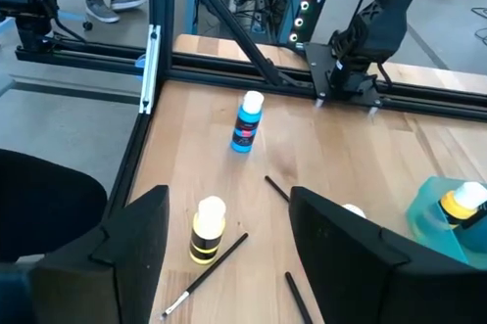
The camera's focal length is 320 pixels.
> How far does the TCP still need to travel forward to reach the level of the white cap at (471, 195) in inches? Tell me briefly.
8.8 inches from the fingertips.
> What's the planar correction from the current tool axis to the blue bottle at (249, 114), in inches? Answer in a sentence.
Aligning the claw with the blue bottle at (249, 114) in the end effector's frame takes 2.1 inches to the right and 2.4 inches down.
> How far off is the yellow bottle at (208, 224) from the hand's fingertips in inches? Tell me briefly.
Looks like 8.4 inches.
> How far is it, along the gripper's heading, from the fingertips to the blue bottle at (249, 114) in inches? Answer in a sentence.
The blue bottle at (249, 114) is 13.5 inches ahead.
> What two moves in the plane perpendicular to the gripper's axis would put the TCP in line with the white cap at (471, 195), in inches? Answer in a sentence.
The alignment correction needed for the white cap at (471, 195) in the tool frame is 11.7 inches to the right and 4.9 inches down.
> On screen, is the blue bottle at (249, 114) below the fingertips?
No.
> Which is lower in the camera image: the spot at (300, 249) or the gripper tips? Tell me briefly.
In the camera image, the spot at (300, 249) appears lower than the gripper tips.
